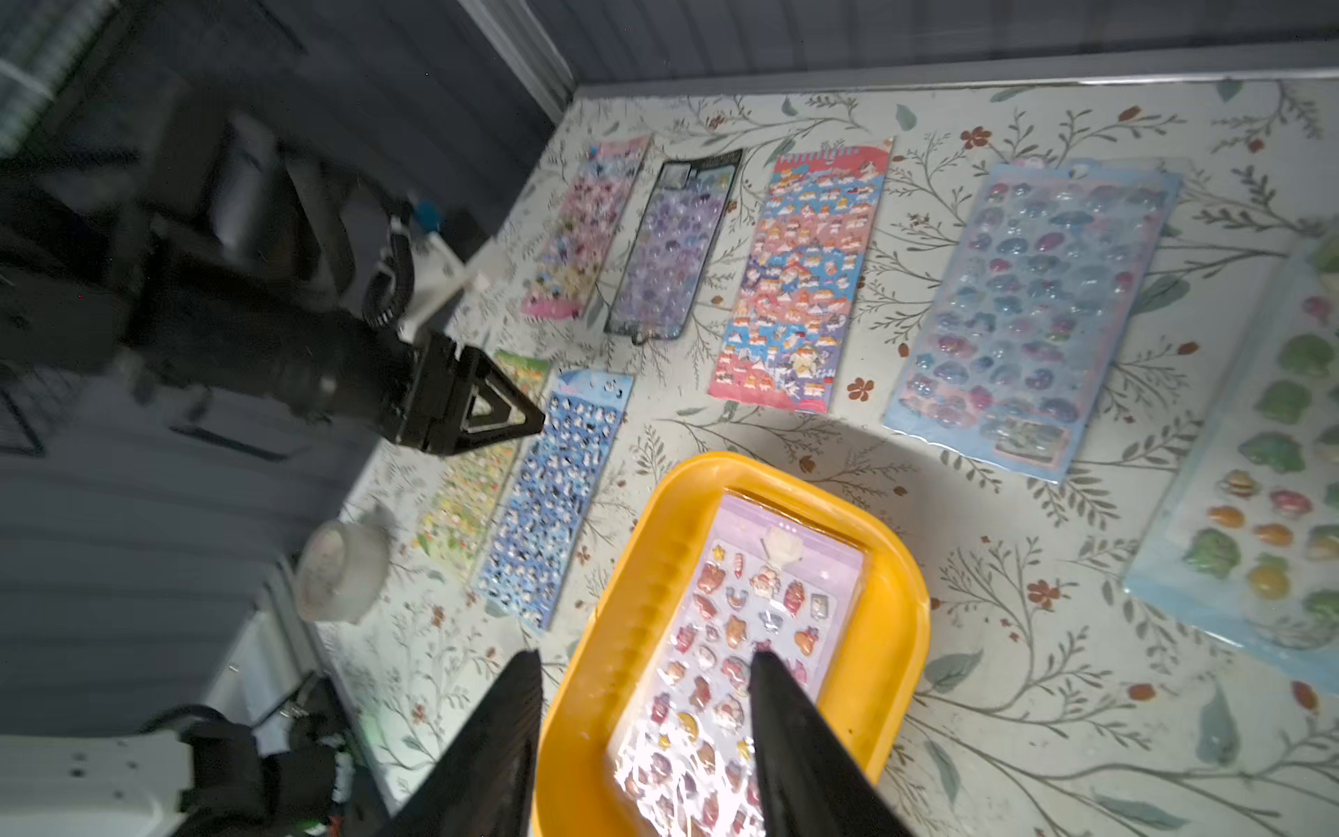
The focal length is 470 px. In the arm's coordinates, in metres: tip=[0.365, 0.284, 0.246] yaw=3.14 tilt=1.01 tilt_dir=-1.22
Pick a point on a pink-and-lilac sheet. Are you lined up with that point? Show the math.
Pink-and-lilac sheet: pixel (754, 623)
Spot straight below the gripper: (836, 666)
Gap right in the image: about -0.044 m
Gap up in the image: about 0.023 m
Image right, in the arm's axes = (cos(yaw), sin(yaw)) = (cos(3.14), sin(3.14)) = (-1.000, 0.002)
Image up, in the arm's axes = (-sin(yaw), cos(yaw)) = (-0.002, -1.000)
Move = gap right * image right + gap up * image up = -0.044 * (-1.000, 0.002) + 0.023 * (-0.002, -1.000) = (0.044, -0.023) m
New position = tip + move = (0.365, 0.284) + (0.044, -0.023) = (0.409, 0.261) m
Distance to move = sqrt(0.044^2 + (-0.023)^2) = 0.050 m
Lined up (within 0.02 m)? 0.050 >= 0.02, so no
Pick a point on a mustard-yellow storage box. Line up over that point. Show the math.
Mustard-yellow storage box: pixel (895, 616)
Spot straight below the gripper: (836, 666)
Gap right in the image: about 0.036 m
Gap up in the image: about 0.023 m
Image right, in the arm's axes = (cos(yaw), sin(yaw)) = (cos(3.14), sin(3.14)) = (-1.000, 0.002)
Image up, in the arm's axes = (-sin(yaw), cos(yaw)) = (-0.002, -1.000)
Move = gap right * image right + gap up * image up = 0.036 * (-1.000, 0.002) + 0.023 * (-0.002, -1.000) = (-0.036, -0.023) m
New position = tip + move = (0.365, 0.284) + (-0.036, -0.023) = (0.329, 0.261) m
Distance to move = sqrt((-0.036)^2 + (-0.023)^2) = 0.043 m
Already lined up (within 0.02 m)? 0.043 >= 0.02, so no
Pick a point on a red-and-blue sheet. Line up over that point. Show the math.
Red-and-blue sheet: pixel (797, 275)
Spot straight below the gripper: (836, 666)
Gap right in the image: about 0.013 m (as if seen from straight overhead; perspective puts the point's pixel left of the landing spot)
Gap up in the image: about 0.263 m
Image right, in the arm's axes = (cos(yaw), sin(yaw)) = (cos(3.14), sin(3.14)) = (-1.000, 0.002)
Image up, in the arm's axes = (-sin(yaw), cos(yaw)) = (-0.002, -1.000)
Move = gap right * image right + gap up * image up = 0.013 * (-1.000, 0.002) + 0.263 * (-0.002, -1.000) = (-0.014, -0.263) m
New position = tip + move = (0.365, 0.284) + (-0.014, -0.263) = (0.351, 0.021) m
Distance to move = sqrt((-0.014)^2 + (-0.263)^2) = 0.263 m
Already lined up (within 0.02 m)? 0.263 >= 0.02, so no
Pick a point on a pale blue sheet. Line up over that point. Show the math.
Pale blue sheet: pixel (1029, 312)
Spot straight below the gripper: (836, 666)
Gap right in the image: about 0.142 m
Gap up in the image: about 0.182 m
Image right, in the arm's axes = (cos(yaw), sin(yaw)) = (cos(3.14), sin(3.14)) = (-1.000, 0.002)
Image up, in the arm's axes = (-sin(yaw), cos(yaw)) = (-0.002, -1.000)
Move = gap right * image right + gap up * image up = 0.142 * (-1.000, 0.002) + 0.182 * (-0.002, -1.000) = (-0.142, -0.182) m
New position = tip + move = (0.365, 0.284) + (-0.142, -0.182) = (0.223, 0.102) m
Distance to move = sqrt((-0.142)^2 + (-0.182)^2) = 0.231 m
Already lined up (within 0.02 m)? 0.231 >= 0.02, so no
